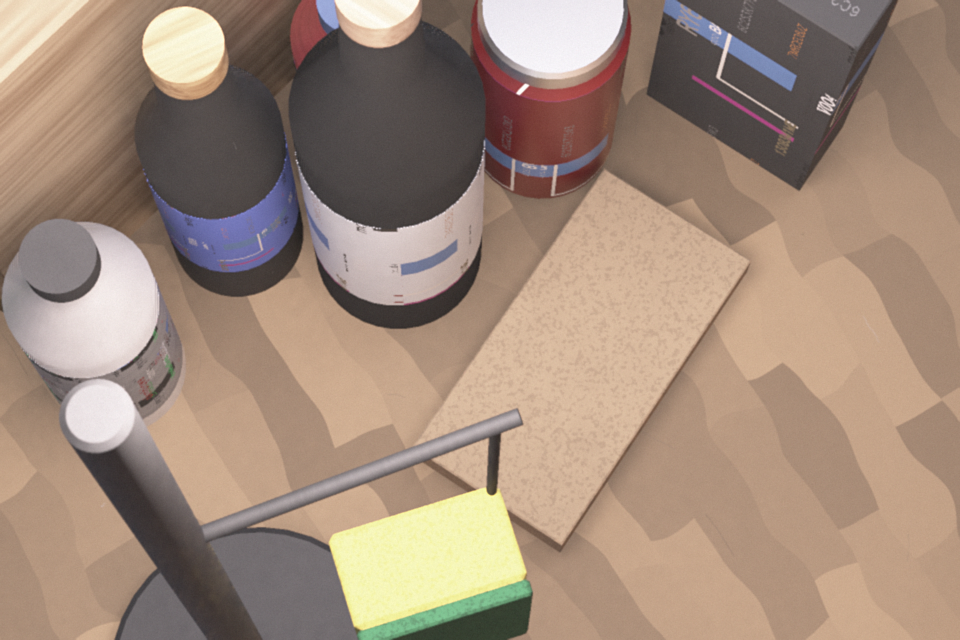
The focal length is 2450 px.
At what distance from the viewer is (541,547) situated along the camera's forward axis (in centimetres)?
108.7

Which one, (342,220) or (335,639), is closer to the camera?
(342,220)

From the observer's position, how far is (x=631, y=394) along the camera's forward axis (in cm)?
108.5

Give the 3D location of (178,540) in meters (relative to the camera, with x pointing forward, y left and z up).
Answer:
(0.719, 0.088, -0.065)

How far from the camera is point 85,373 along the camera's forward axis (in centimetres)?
99.3

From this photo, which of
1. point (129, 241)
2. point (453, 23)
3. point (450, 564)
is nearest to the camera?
point (450, 564)

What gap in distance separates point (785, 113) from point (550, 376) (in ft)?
0.51

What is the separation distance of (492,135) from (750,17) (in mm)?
134

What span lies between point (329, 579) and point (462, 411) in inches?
3.69

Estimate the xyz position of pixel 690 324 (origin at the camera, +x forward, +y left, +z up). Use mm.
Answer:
(1094, -94, -2)

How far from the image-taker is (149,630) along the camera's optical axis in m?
1.06

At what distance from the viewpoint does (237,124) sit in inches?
37.64

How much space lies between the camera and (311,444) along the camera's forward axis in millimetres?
1098

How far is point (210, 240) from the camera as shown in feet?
3.39

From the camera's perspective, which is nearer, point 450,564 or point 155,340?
point 450,564

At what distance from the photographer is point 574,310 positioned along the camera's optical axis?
3.592 feet

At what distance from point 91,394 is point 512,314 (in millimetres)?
510

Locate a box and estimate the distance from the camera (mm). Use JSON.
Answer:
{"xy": [586, 354], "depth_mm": 1090}
